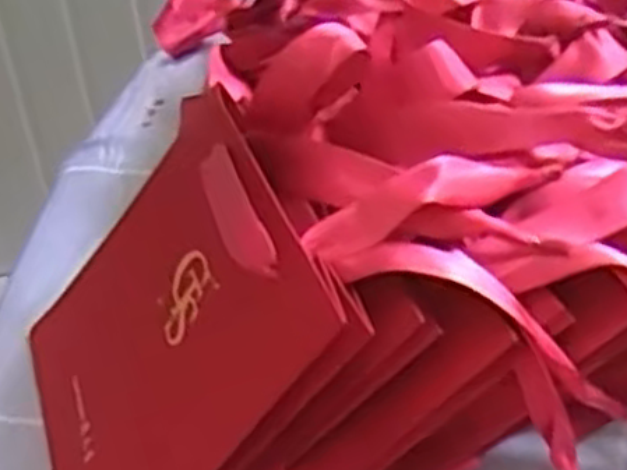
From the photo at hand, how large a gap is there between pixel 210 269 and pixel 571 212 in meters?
0.12

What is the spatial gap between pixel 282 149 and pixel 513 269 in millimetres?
88

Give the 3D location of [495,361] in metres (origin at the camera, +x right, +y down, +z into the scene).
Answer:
(0.053, 0.037, 0.308)

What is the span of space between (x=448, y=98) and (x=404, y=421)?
116mm

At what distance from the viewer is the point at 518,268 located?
330mm

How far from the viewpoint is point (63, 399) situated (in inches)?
15.43

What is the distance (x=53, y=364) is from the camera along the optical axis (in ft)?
1.33

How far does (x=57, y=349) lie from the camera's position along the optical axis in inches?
16.09

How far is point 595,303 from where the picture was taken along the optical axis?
32.6 centimetres

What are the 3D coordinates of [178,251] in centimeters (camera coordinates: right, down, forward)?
(-4.8, 0.6, 36.6)

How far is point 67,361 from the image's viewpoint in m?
0.40

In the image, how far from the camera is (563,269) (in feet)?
1.07

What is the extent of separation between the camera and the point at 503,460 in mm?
369

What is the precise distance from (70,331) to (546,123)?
20.0 centimetres

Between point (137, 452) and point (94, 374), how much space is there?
51 mm

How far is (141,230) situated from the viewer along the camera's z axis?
1.315ft

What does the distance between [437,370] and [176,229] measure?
11.4 centimetres

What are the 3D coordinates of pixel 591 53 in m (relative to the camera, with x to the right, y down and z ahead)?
(0.113, -0.074, 0.428)
